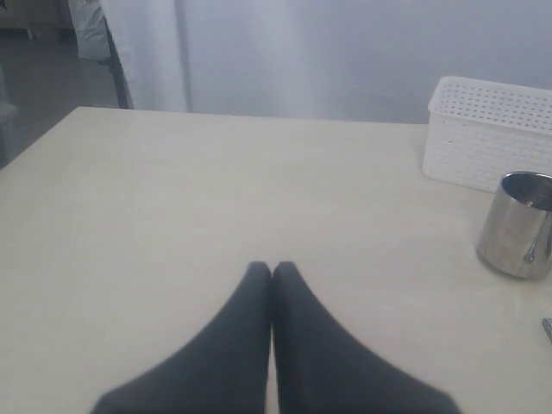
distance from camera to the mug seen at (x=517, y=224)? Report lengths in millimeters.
Depth: 372 mm.

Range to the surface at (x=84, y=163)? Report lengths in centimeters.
The surface at (x=84, y=163) sits about 56.8 cm away.

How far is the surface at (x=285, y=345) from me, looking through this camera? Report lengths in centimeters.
I'd say 7.4 cm.

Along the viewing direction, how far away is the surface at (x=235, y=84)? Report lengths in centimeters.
Looks like 86.7 cm.

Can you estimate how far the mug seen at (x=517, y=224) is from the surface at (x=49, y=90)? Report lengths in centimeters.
Roughly 269.9 cm in a straight line.

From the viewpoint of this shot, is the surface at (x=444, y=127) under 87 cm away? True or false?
true

